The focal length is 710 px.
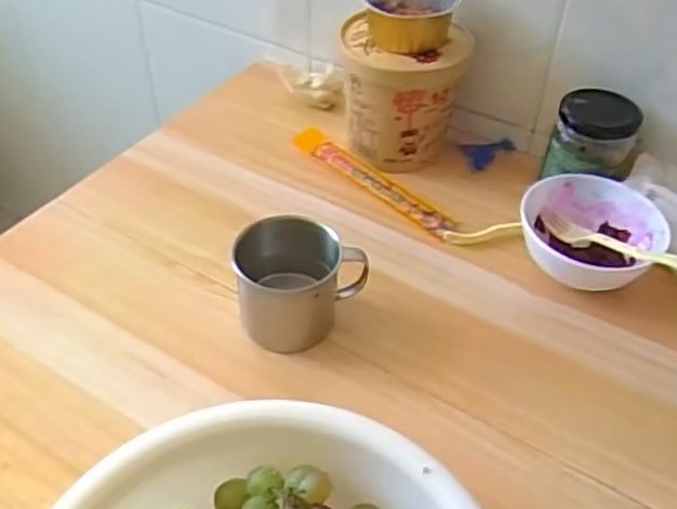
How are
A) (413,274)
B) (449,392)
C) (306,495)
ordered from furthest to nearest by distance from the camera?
(413,274) > (449,392) > (306,495)

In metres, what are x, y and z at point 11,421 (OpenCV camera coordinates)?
(-0.209, 0.107, 0.454)

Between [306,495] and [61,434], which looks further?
[61,434]

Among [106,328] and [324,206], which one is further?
[324,206]

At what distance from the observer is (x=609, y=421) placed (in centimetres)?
46.1

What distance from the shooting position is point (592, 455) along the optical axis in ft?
1.474

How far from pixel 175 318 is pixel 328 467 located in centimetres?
18.7

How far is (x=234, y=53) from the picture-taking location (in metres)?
0.901

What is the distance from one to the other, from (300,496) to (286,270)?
17.7 cm

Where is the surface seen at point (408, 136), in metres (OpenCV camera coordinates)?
(0.062, -0.104, 0.628)

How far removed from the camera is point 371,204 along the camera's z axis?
62.1 centimetres

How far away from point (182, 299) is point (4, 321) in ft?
0.414

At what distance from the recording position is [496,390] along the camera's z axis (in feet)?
1.595

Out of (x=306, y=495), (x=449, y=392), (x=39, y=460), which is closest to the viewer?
(x=306, y=495)

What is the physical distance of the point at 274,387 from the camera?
484mm

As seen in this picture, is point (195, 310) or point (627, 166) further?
point (627, 166)

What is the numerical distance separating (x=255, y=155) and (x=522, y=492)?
38.3 cm

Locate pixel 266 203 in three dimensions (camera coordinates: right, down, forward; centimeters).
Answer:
(-6.3, -4.5, 62.4)

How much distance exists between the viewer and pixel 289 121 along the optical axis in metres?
0.704

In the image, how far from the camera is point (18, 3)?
105.7cm

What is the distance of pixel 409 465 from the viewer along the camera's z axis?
1.208ft

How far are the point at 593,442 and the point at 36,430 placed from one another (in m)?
0.354

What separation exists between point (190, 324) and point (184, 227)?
0.358 feet
